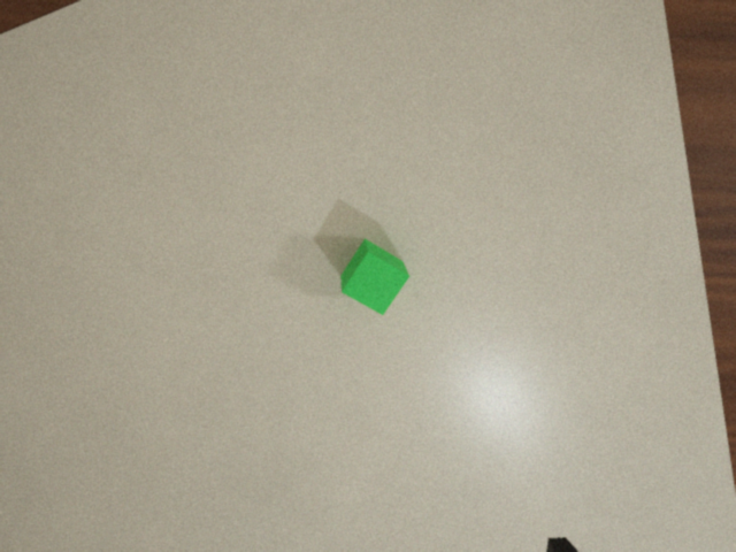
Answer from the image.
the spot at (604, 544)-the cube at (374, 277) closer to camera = The cube at (374, 277)
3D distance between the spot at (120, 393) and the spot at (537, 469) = 0.215 m
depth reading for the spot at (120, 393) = 0.239 m
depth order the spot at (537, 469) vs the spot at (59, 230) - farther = The spot at (537, 469)
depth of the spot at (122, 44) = 0.191 m
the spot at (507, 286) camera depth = 0.235 m
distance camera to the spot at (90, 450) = 0.248 m
